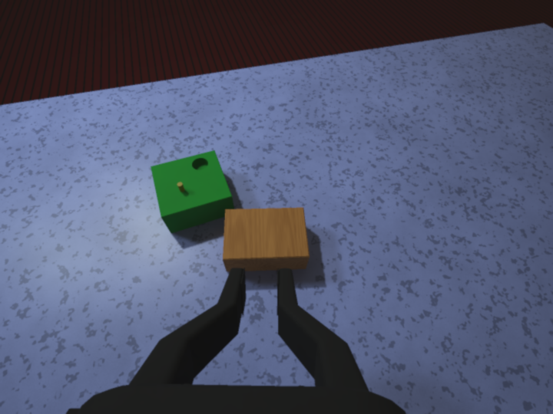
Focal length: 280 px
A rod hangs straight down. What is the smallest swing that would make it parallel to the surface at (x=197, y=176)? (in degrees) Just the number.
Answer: 90
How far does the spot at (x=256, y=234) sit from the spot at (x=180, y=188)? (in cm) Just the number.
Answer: 8.2
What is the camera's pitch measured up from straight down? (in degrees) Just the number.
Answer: 33
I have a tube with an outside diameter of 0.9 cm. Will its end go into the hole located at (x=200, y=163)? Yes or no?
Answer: yes
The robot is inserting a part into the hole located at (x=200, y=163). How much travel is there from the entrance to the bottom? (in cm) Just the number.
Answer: 0.7
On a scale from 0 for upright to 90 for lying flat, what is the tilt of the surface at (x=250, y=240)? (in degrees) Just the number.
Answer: 90
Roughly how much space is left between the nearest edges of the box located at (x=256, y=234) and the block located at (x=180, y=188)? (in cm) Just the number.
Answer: 1.0
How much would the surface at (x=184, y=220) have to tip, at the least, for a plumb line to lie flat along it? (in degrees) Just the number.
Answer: 0
